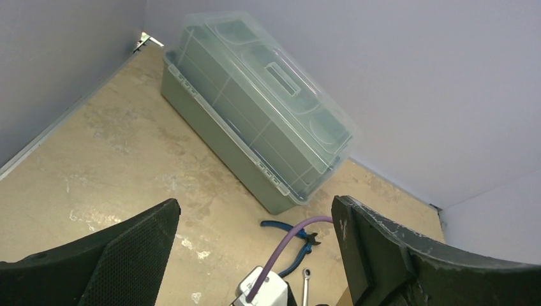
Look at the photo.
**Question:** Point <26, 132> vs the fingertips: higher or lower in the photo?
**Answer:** Higher

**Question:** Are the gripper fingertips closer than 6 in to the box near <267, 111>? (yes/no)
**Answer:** No

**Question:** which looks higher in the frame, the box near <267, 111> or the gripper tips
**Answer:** The box near <267, 111>

